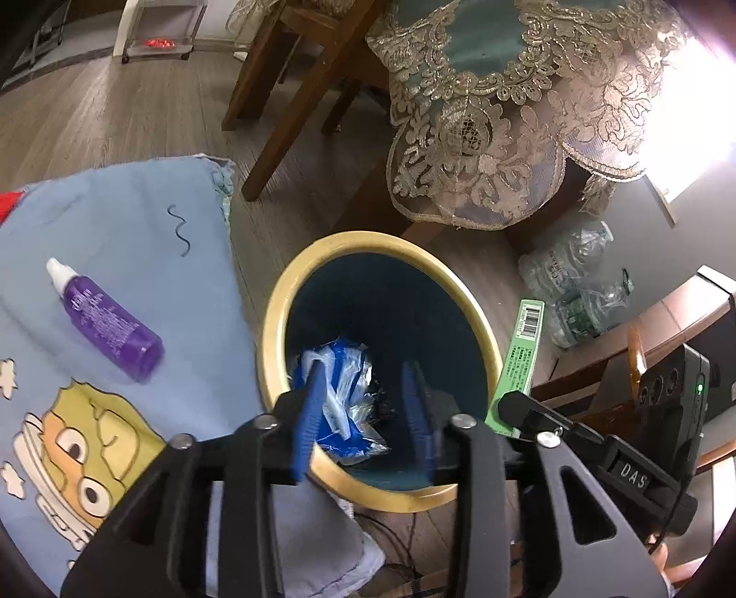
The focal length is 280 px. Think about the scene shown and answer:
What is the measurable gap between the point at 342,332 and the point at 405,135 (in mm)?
278

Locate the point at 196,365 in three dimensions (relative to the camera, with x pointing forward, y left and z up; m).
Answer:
(0.165, 0.114, -0.043)

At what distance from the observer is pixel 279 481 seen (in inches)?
2.43

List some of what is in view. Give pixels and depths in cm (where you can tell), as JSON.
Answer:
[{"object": "purple bottle", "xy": [106, 326]}, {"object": "wooden floor", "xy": [115, 106]}, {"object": "blue cartoon cloth", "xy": [138, 221], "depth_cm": 17.7}, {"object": "yellow-rimmed bin", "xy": [276, 313], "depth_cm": 18.7}]

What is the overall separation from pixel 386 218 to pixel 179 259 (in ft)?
0.813

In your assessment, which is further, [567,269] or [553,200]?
[553,200]

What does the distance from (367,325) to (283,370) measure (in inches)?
8.83

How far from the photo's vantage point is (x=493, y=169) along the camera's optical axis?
0.235 meters

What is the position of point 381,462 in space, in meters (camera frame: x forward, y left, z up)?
(0.309, -0.021, -0.200)

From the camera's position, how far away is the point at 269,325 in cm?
18.0

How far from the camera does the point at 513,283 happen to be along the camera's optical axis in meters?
1.078

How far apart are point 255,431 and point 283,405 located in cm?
1.8

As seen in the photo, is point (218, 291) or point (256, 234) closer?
point (218, 291)

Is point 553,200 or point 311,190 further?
point 553,200

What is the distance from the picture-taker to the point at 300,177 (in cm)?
69.0

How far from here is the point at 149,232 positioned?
179 millimetres

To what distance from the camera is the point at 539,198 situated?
23.9cm

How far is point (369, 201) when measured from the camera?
363mm
